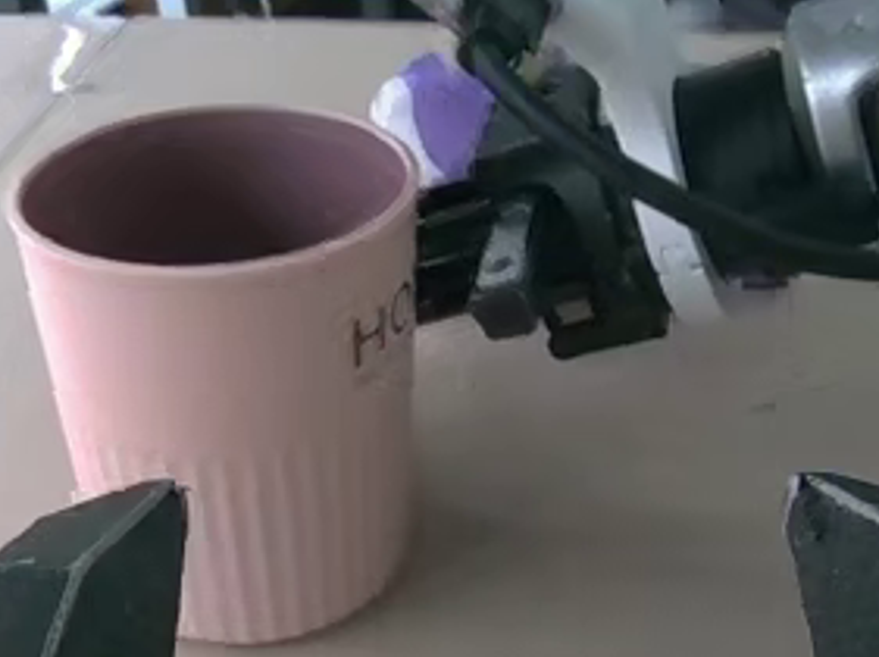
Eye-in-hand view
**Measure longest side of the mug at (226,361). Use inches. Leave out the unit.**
4.5

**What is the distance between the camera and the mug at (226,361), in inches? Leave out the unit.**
8.8

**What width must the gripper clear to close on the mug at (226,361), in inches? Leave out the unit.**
2.8

